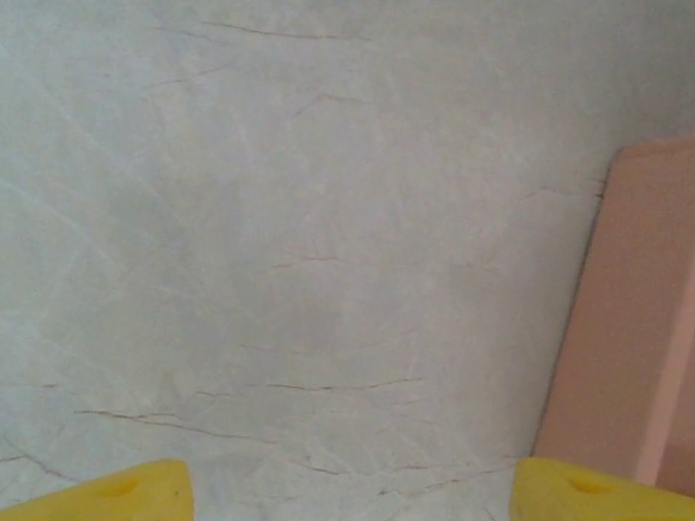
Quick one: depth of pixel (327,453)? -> 5.9 in.
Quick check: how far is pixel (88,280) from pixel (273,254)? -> 1.7 in.
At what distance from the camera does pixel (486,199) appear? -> 6.2 in.
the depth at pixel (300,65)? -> 5.5 in.
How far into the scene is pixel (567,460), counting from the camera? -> 6.0 in.
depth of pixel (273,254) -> 5.6 in.
